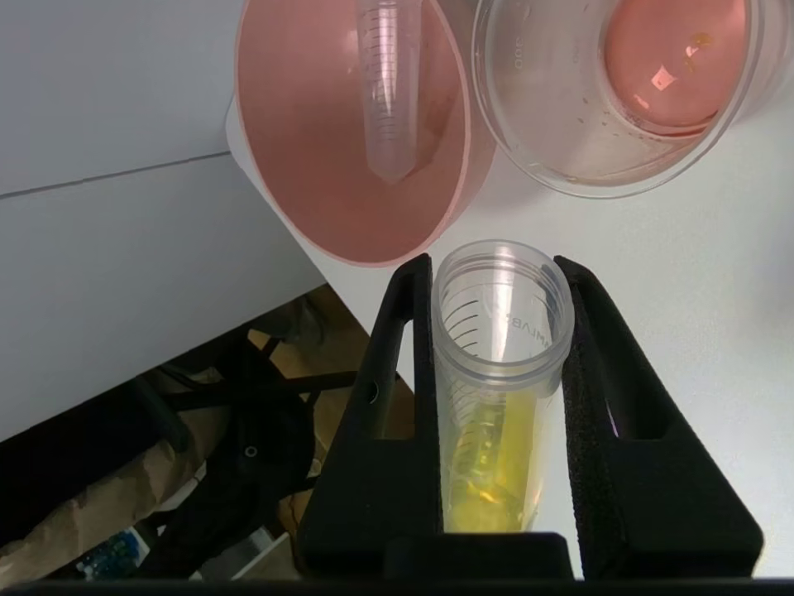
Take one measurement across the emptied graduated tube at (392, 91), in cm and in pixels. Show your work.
Real size ≈ 2.8 cm
Edge pixels: (364, 91), (418, 91)
Size in pixels = 418 − 364 = 54 px
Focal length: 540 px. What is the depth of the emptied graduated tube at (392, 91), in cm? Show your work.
Distance from the camera = focal length × real size ÷ size in pixels = 540 × 2.8 ÷ 54 = 28.0 cm
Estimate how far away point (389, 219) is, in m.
0.300
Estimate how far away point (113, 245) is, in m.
0.438
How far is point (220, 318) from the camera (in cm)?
73.6
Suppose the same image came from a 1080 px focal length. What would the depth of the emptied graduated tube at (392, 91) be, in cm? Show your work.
Distance from the camera = focal length × real size ÷ size in pixels = 1080 × 2.8 ÷ 54 = 56.0 cm
